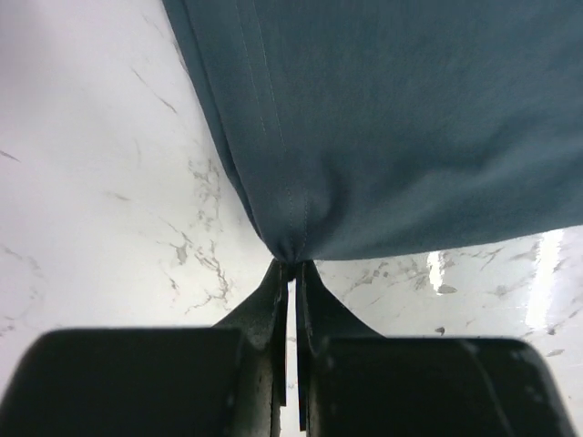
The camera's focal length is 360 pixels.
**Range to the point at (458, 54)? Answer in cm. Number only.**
13.0

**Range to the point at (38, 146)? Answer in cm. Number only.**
14.5

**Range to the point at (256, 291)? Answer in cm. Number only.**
10.4

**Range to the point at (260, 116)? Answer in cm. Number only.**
14.1

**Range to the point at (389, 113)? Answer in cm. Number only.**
14.2

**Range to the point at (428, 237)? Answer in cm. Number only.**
17.2

